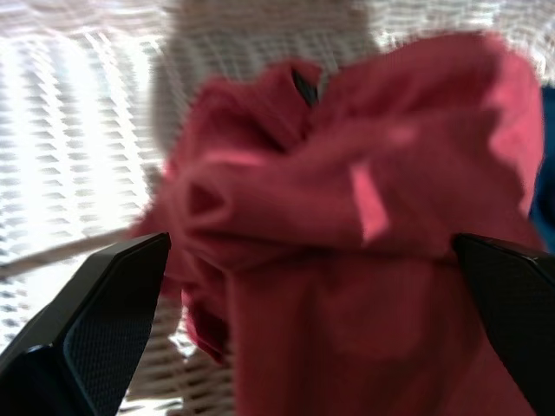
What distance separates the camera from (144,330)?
90mm

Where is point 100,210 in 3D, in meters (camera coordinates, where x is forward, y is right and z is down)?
(0.126, -0.065, -0.001)

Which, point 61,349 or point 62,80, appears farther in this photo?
point 62,80

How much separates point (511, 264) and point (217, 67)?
5.15 inches

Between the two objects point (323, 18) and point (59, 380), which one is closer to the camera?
point (59, 380)

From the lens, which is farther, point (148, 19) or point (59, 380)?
point (148, 19)

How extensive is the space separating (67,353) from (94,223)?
2.86 inches

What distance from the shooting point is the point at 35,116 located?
125 mm

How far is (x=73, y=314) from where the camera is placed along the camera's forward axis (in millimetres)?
65

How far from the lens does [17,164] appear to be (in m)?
0.121

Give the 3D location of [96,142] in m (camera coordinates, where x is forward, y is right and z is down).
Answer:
(0.129, -0.069, -0.027)

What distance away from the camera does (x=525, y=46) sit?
207mm

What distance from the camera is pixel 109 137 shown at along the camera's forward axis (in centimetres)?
13.1

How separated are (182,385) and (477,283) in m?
0.104

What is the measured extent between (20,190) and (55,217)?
0.015 m

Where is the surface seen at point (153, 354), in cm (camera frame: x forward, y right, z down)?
(12.3, -4.5, 5.1)

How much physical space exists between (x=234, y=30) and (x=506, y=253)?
0.137 m

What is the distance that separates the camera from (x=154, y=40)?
0.140 meters

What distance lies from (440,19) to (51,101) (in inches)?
7.60

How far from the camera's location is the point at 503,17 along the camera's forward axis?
193mm

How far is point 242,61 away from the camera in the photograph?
0.500ft
